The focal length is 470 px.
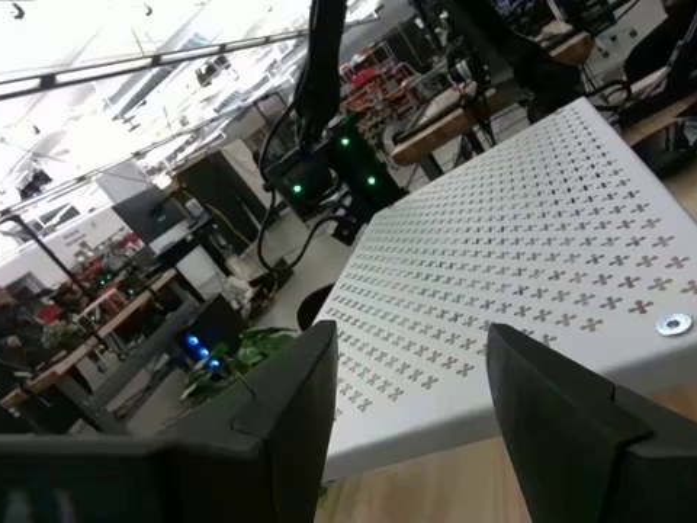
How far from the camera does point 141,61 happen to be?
3740 millimetres

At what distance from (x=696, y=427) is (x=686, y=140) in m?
0.542

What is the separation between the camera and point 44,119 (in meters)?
4.010

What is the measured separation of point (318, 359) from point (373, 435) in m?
0.153

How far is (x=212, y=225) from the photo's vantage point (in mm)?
4204

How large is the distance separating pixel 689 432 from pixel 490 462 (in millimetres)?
278

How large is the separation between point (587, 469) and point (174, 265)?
382.1cm

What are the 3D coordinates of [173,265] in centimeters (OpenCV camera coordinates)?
(-131.6, 2.8, 363.7)

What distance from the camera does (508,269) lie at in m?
0.227

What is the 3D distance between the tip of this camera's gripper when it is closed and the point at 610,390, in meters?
0.045

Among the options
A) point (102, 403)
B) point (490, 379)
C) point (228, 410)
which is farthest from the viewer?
point (102, 403)

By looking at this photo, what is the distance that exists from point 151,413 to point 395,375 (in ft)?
11.185

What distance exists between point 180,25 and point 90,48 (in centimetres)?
85.4

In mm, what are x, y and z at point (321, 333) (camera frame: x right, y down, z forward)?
(-5, 15, 98)

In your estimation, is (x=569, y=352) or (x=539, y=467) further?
(x=569, y=352)

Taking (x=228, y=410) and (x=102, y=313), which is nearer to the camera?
(x=228, y=410)

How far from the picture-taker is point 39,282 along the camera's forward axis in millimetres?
3461

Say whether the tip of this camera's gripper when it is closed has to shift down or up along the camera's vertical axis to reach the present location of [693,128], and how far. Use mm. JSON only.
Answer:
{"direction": "up", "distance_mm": 165}

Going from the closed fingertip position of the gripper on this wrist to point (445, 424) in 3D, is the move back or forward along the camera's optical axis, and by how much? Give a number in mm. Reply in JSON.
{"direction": "forward", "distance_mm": 88}

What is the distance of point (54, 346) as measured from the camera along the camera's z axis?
2.932m

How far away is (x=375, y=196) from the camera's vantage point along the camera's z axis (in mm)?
606

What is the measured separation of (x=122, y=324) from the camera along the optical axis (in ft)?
10.537

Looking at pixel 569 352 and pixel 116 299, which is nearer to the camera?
pixel 569 352

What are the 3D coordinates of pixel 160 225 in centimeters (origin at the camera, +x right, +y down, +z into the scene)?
(-142.6, -27.1, 367.2)

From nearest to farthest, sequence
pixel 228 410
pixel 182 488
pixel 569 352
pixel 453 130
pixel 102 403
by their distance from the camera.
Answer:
1. pixel 182 488
2. pixel 228 410
3. pixel 569 352
4. pixel 453 130
5. pixel 102 403

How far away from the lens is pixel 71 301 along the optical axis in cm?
326.3

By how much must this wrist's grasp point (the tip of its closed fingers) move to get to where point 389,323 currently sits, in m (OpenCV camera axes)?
(0.007, 0.015, 0.156)
